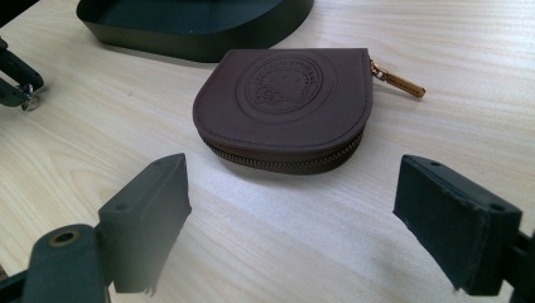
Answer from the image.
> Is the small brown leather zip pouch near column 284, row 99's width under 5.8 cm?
no
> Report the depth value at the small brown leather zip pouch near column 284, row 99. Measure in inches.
6.3 in
